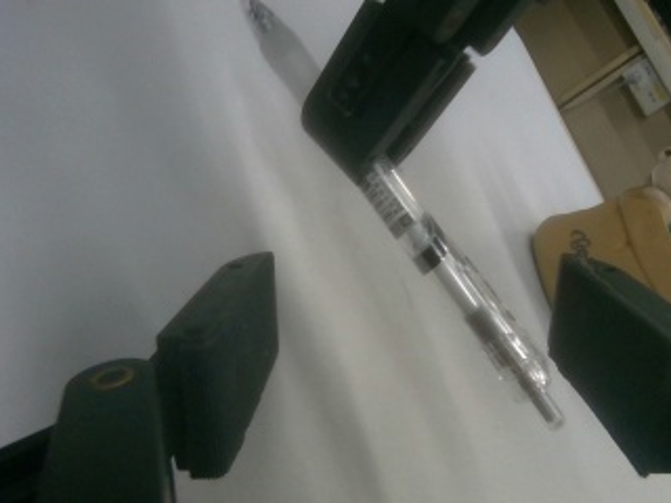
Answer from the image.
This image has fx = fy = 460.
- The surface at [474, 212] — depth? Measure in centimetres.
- 26.3 centimetres.
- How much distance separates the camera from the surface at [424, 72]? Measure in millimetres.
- 97 millimetres.
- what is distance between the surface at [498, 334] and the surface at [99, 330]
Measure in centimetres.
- 10.4 centimetres.
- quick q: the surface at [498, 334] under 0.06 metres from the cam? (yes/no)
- No.
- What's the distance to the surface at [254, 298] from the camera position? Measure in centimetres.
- 8.7 centimetres.
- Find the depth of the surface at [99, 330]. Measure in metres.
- 0.119 metres.
